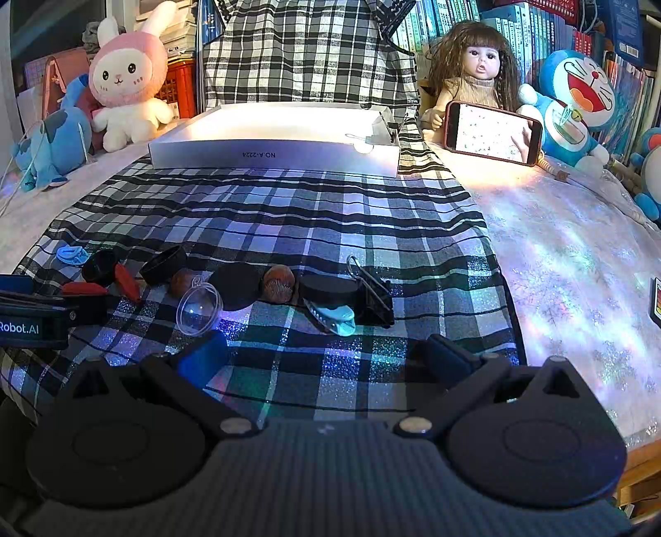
From the camera, how far is the doll at x=475, y=74?
a) 10 centimetres
b) 16 centimetres
c) 39 centimetres
d) 25 centimetres
c
Length of the straight line joining the walnut at x=279, y=283 and the doll at x=475, y=74?
a) 47 centimetres
b) 26 centimetres
c) 14 centimetres
d) 86 centimetres
a
Of the black binder clip at x=374, y=298 and the phone at x=492, y=133, which has the smaller depth?
a) the phone
b) the black binder clip
b
What is the depth value of the black puck at x=329, y=290?
a) 11 centimetres
b) 16 centimetres
b
Depth of the pale clip at x=332, y=317 from the viewer?
a) 2 centimetres
b) 4 centimetres
c) 8 centimetres
d) 16 centimetres
d
Say the depth of the black disc at x=234, y=285.
a) 44 centimetres
b) 28 centimetres
c) 18 centimetres
d) 11 centimetres
c
Find the depth of the walnut at x=279, y=283.
a) 8 centimetres
b) 17 centimetres
c) 36 centimetres
b
